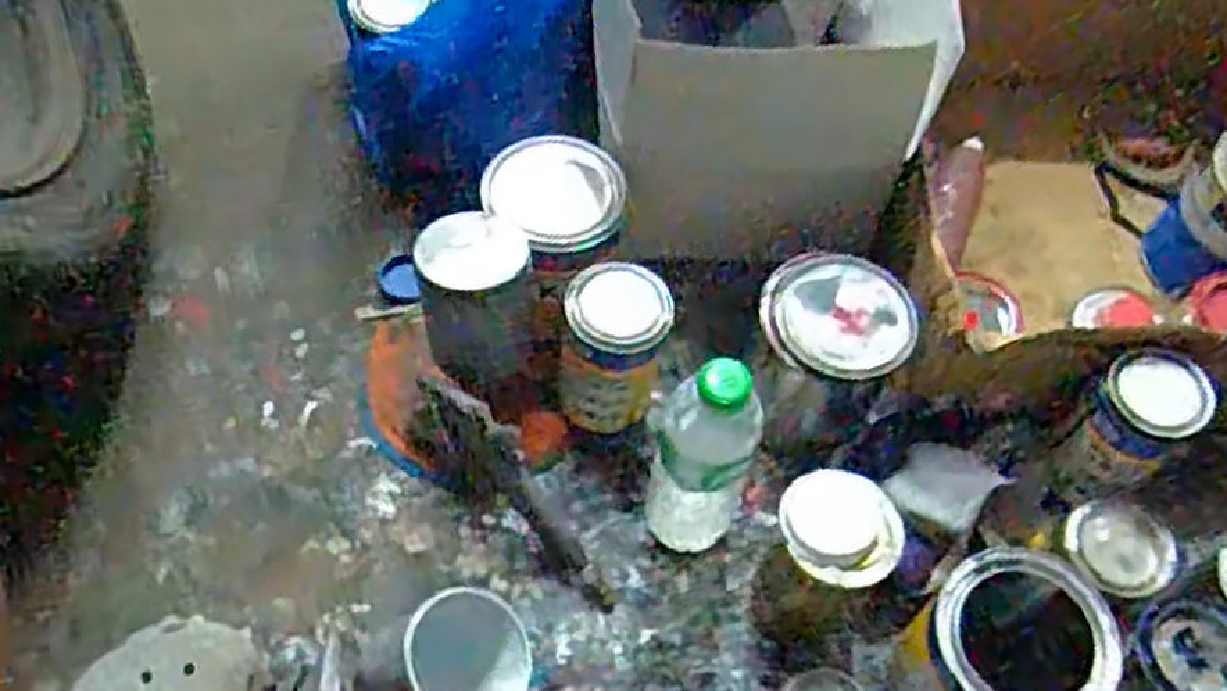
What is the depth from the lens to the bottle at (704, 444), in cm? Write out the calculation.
Edge pixels: (711, 359), (698, 553)
Physical size across the line of sight ≈ 12.6 cm
Size in pixels = √((711 − 698)² + (553 − 359)²) = 194 px
Focal length ≈ 1090 px
Distance = focal length × physical size ÷ size in pixels = 1090 × 12.6 ÷ 194 = 70.8 cm
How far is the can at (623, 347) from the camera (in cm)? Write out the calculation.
Edge pixels: (620, 261), (609, 434)
Physical size across the line of sight ≈ 12.7 cm
Size in pixels = √((620 − 609)² + (434 − 261)²) = 173 px
Distance = focal length × physical size ÷ size in pixels = 1090 × 12.7 ÷ 173 = 80.0 cm
